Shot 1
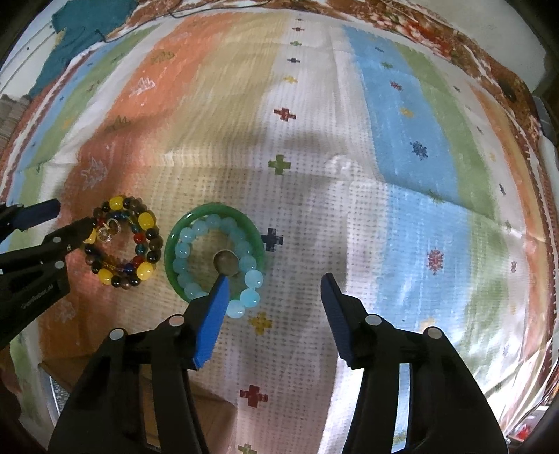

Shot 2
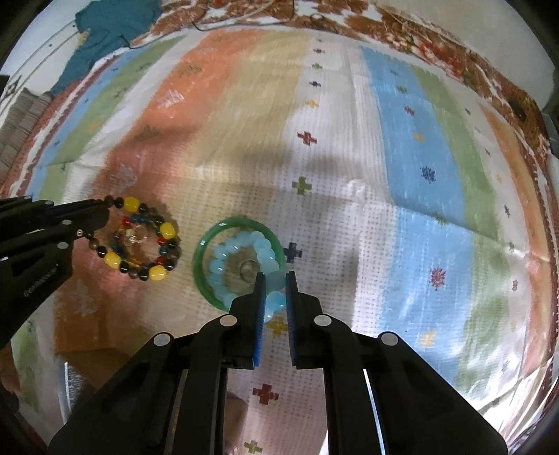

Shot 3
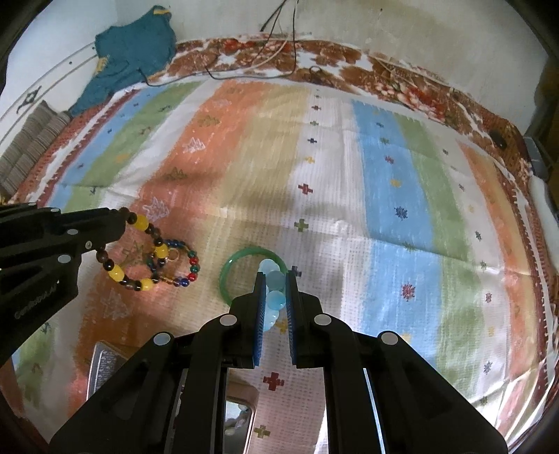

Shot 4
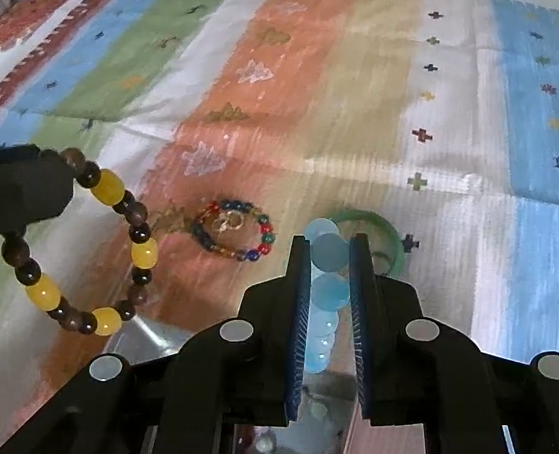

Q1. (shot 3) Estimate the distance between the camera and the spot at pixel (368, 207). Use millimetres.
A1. Estimated at 267 mm.

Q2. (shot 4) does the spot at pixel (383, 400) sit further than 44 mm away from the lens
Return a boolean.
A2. true

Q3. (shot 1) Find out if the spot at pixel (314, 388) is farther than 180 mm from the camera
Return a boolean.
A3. false

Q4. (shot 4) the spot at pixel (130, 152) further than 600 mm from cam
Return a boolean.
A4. false

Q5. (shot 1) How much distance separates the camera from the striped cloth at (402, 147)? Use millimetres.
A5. Close to 174 mm.

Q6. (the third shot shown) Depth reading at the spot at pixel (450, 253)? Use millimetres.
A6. The camera is 239 mm from the spot at pixel (450, 253).

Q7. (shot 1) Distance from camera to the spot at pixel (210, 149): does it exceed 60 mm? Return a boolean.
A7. true

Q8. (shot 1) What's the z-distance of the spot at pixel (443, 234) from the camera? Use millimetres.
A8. It's roughly 151 mm from the lens.

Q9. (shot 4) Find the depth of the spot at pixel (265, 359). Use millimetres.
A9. Estimated at 79 mm.

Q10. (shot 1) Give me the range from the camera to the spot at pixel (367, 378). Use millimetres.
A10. It's 49 mm away.

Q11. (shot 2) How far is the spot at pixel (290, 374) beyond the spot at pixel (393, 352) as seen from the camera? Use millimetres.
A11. by 75 mm

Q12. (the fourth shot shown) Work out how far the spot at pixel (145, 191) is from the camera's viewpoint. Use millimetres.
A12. Depth: 361 mm.

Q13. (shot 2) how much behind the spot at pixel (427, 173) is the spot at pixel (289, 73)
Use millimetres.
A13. Looks like 49 mm.

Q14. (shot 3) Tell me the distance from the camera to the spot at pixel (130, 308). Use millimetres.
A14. Its depth is about 184 mm.

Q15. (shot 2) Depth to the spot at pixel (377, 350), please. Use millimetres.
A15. Somewhere near 61 mm.

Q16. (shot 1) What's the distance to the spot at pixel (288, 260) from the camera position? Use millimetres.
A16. It's about 141 mm away.

